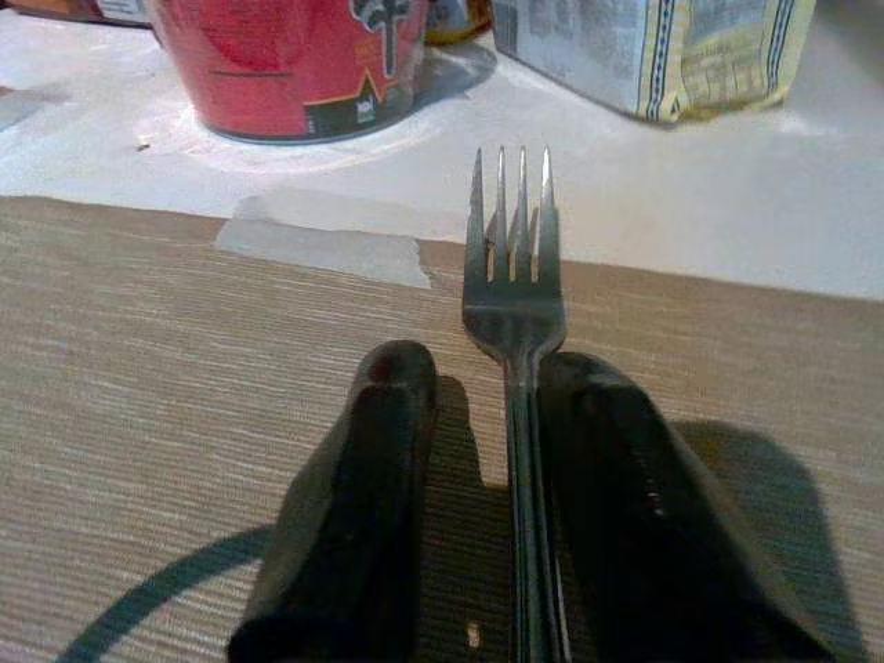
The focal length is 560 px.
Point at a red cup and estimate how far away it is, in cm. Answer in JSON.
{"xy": [297, 64], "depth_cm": 20.2}
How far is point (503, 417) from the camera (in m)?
0.12
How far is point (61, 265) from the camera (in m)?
0.16
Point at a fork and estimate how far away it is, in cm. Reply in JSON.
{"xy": [515, 297], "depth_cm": 14.4}
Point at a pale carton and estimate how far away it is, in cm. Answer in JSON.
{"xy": [648, 49], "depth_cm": 21.2}
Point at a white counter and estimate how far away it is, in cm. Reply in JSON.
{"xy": [720, 194], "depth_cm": 18.7}
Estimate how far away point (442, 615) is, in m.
0.09
